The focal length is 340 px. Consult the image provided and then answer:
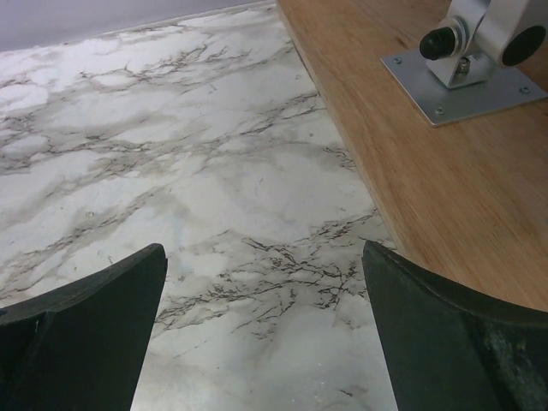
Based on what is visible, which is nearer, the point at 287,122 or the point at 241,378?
the point at 241,378

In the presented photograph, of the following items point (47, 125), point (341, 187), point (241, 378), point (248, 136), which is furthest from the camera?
point (47, 125)

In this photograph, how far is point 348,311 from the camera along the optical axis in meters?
0.203

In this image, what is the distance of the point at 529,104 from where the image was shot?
26.8 centimetres

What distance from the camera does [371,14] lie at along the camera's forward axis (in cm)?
37.4

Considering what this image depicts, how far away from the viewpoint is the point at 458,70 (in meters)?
0.269

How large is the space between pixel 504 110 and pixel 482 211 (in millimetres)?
101

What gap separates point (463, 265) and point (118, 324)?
0.637ft

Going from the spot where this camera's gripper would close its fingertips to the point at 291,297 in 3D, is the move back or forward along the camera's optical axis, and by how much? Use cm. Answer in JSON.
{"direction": "forward", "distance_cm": 6.2}

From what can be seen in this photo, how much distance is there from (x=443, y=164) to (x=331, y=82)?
12.9 cm

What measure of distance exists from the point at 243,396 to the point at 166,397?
4.4 cm

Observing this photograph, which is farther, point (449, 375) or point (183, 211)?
point (183, 211)

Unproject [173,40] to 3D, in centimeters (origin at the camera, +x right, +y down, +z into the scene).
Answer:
(-12.6, -20.4, 40.7)

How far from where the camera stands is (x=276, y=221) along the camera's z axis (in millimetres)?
245

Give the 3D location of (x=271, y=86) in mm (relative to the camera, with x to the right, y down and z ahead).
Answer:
(-4, -120, 335)

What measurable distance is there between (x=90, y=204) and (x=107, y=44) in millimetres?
259

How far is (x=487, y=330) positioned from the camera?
0.061 m

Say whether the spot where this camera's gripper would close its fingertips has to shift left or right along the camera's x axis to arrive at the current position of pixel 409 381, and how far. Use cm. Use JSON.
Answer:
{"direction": "right", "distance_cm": 4.5}

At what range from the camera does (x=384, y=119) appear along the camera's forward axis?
0.279 m

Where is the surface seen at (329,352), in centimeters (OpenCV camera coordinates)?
(3.0, 8.3, 19.1)

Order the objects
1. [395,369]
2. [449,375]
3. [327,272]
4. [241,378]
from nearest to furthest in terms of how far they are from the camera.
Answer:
[449,375] → [395,369] → [241,378] → [327,272]

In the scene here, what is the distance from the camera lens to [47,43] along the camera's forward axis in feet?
1.433

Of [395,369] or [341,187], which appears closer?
[395,369]

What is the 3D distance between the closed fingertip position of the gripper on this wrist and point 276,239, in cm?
8.7

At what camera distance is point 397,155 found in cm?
25.7

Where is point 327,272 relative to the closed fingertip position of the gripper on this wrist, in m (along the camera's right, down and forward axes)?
(0.039, 0.023, 0.069)

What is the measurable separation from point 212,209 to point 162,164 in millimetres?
70
